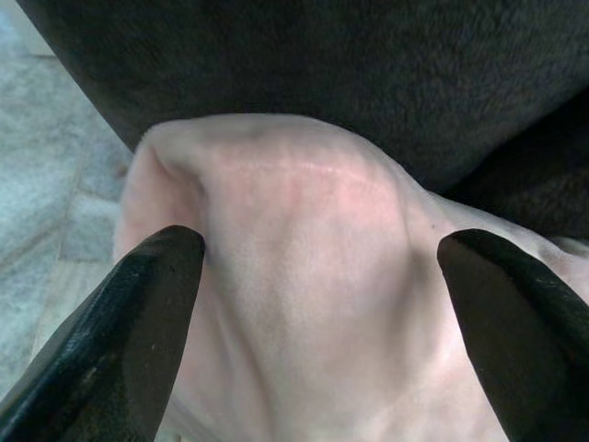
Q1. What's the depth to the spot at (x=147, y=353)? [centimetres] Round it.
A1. I'd say 7 centimetres.

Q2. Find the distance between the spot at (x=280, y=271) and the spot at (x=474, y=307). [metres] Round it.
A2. Around 0.05 metres.

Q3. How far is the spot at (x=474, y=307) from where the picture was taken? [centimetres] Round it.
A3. Maybe 9 centimetres.

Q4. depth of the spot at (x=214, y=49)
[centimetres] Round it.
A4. About 13 centimetres.

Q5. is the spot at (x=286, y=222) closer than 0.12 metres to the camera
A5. Yes

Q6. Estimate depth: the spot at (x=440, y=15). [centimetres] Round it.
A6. 11 centimetres or so.

